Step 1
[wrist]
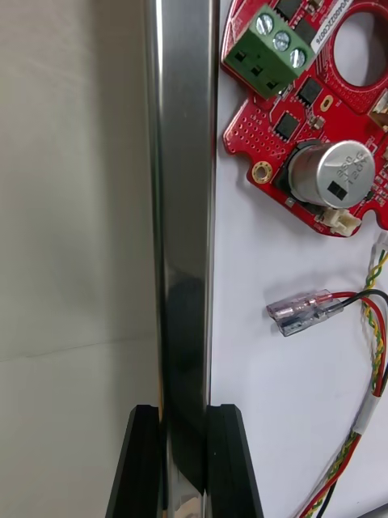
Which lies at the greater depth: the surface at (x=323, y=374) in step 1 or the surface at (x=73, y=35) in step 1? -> surface at (x=323, y=374) in step 1
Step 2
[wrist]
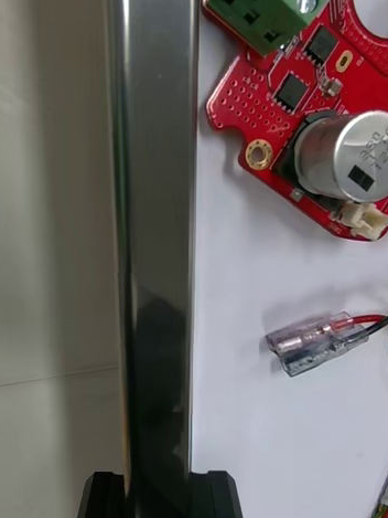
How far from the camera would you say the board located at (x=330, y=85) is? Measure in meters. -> 0.116
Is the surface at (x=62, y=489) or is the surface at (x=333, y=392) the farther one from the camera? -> surface at (x=333, y=392)
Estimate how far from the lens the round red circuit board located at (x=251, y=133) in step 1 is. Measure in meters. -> 0.105
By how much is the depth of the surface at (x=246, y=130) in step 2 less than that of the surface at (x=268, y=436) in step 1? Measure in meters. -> 0.056
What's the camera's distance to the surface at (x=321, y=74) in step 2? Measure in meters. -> 0.114
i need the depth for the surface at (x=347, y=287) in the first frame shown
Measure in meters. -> 0.144
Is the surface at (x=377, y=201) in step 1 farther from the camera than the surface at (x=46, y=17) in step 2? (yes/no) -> yes
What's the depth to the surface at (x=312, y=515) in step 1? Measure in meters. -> 0.205
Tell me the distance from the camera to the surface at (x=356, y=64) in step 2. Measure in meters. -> 0.117
